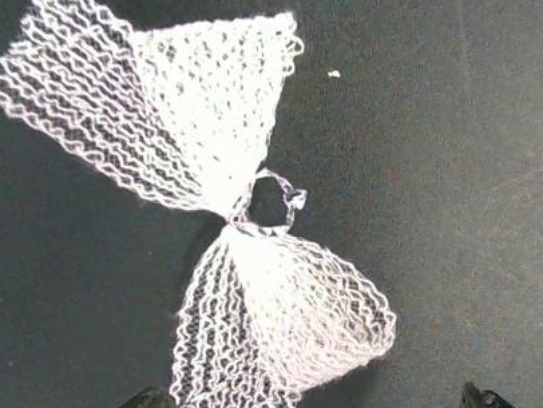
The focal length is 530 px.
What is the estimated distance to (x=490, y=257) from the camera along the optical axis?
0.390ft

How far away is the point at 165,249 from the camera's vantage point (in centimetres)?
12.9

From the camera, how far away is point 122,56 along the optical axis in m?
0.123

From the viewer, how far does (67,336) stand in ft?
0.441

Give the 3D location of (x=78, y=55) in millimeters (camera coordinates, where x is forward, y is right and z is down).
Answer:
(125, -44, -33)

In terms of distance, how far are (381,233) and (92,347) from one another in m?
0.077

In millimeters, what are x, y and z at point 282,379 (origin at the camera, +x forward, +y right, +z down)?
(127, 3, 43)

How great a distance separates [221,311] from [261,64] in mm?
58

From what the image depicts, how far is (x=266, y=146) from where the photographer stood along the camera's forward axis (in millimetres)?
123

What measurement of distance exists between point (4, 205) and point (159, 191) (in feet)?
0.128

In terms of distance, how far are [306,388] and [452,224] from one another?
5.4 cm

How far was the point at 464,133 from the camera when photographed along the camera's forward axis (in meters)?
0.117

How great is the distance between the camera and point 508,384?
0.399 ft

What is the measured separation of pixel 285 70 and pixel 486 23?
4.5cm

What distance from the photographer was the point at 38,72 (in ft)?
0.416

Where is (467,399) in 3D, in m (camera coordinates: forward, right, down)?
(0.086, 0.034, 0.034)

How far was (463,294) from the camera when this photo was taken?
0.396ft
